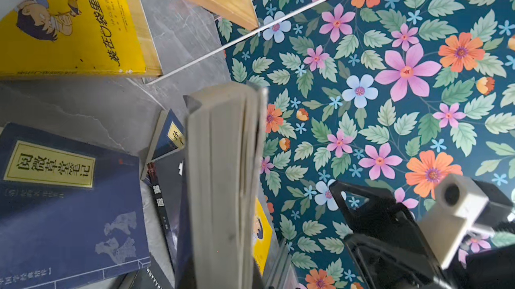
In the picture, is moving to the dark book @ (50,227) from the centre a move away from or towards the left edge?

towards

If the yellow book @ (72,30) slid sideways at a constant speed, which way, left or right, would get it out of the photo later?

right

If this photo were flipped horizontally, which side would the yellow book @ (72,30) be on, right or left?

right

